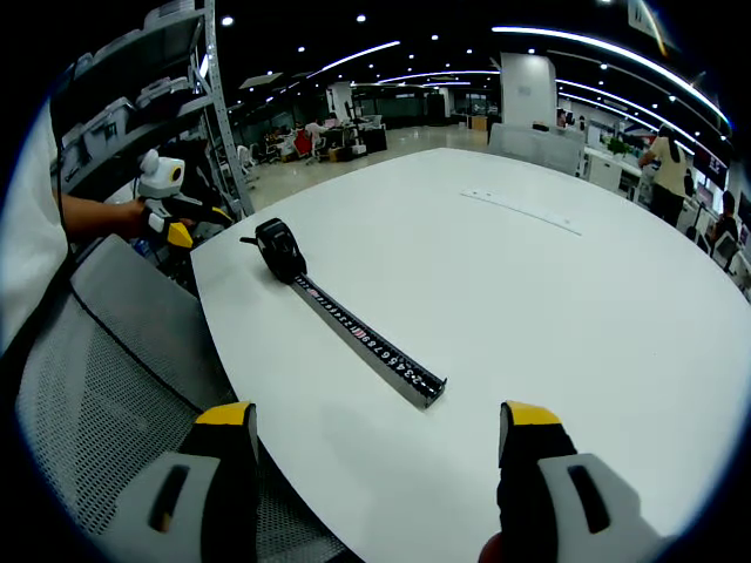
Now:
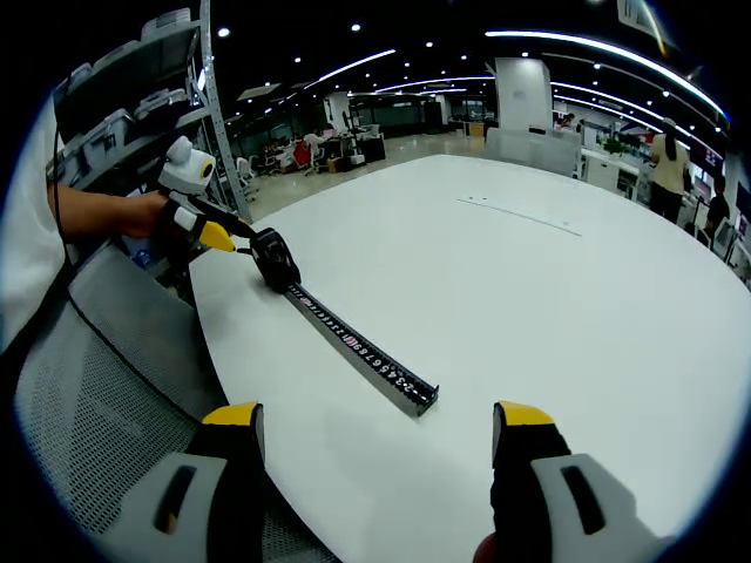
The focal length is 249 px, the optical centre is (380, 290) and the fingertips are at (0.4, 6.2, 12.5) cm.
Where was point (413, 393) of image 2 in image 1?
[421, 385]
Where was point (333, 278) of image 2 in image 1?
[340, 269]
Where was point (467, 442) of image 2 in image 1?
[473, 435]
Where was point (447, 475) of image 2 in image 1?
[454, 467]
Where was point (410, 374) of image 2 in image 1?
[418, 367]
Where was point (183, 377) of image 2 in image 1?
[188, 367]
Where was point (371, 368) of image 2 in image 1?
[380, 360]
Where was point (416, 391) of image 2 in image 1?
[424, 384]
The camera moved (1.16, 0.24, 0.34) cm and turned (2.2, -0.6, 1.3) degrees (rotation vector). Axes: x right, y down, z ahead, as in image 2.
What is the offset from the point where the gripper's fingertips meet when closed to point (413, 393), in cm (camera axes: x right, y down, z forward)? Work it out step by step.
Match in image 1: (421, 385)
Lens distortion: small
With the camera's turn undone = (421, 385) rotated by (-2.2, 0.6, -1.3) degrees = (427, 395)
Parallax in x = 427 - 413 = 14 px
Pixels from centre = 427 - 380 = 47 px
Depth = (focal length × move right - pixels from centre × move ahead) / parallax = (249 × 1.16 - 47 × 0.34) / 14 = (288.84 - 15.98) / 14 = 272.86 / 14 = 19.5 cm
Right of the camera ≈ 2.8 cm
Down from the camera ≈ 8.7 cm
Offset = (right, down, depth) - fingertips = (2.8, 8.7, 19.5) - (0.4, 6.2, 12.5) = (2.4, 2.5, 7.0) cm
Between the fingers? no
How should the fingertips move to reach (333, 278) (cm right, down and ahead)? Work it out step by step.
Match in image 1: (340, 269)
Lens distortion: small
With the camera's turn undone = (340, 269) rotated by (-2.2, 0.6, -1.3) degrees = (342, 280)
Parallax in x = 342 - 333 = 9 px, too small to triangulate
Depth ≈ 35.9 cm
Right of the camera = (x - centre x) × depth / focal length = (333 - 380) × 35.9 / 249 = -6.8 cm
Down from the camera = (y - centre y) × depth / focal length = (278 - 290) × 35.9 / 249 = -1.7 cm
Offset = (right, down, depth) - fingertips = (-6.8, -1.7, 35.9) - (0.4, 6.2, 12.5) = (-7.2, -7.9, 23.4) cm
Between the fingers? no
